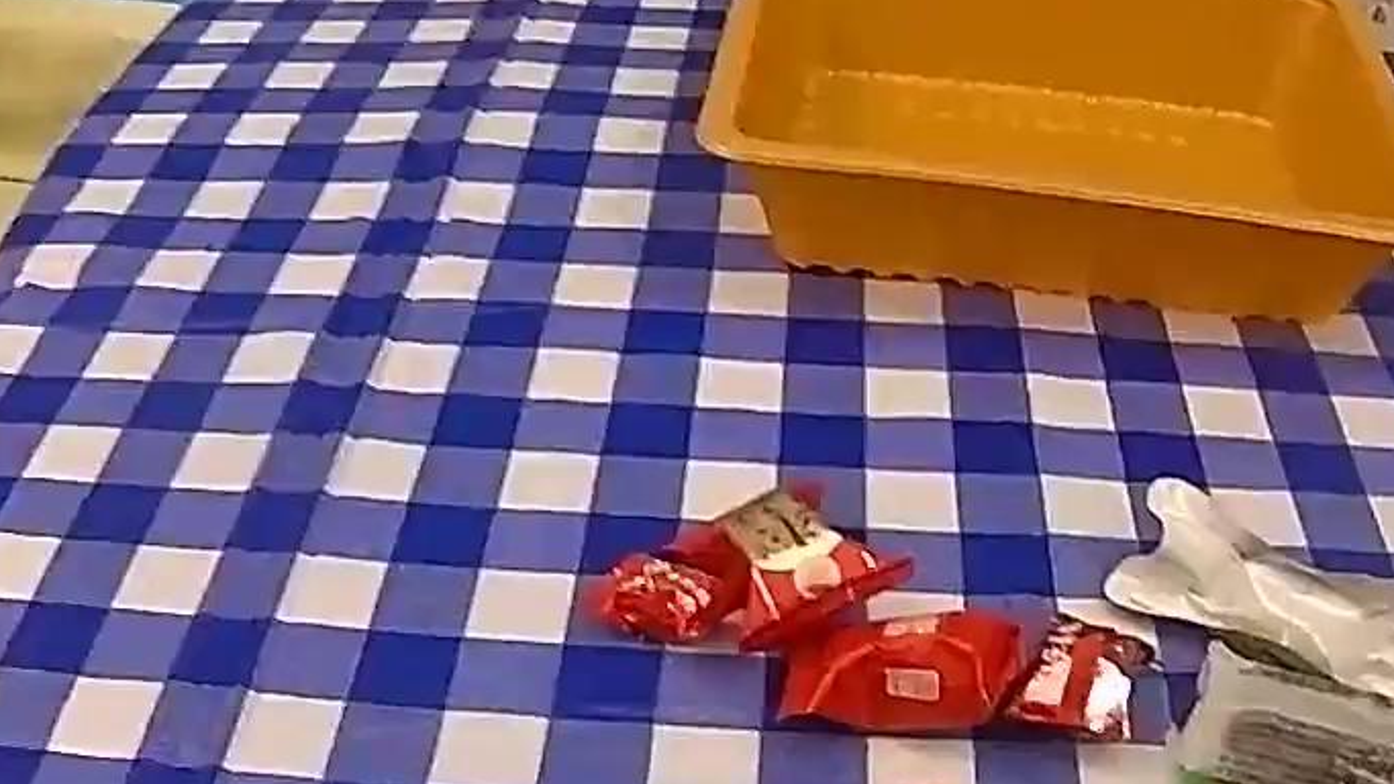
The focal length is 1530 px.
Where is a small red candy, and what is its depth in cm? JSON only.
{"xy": [935, 668], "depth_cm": 38.8}
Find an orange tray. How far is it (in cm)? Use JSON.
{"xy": [935, 107], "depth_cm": 66.3}
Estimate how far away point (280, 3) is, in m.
0.736
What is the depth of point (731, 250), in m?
0.574
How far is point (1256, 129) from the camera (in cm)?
66.9
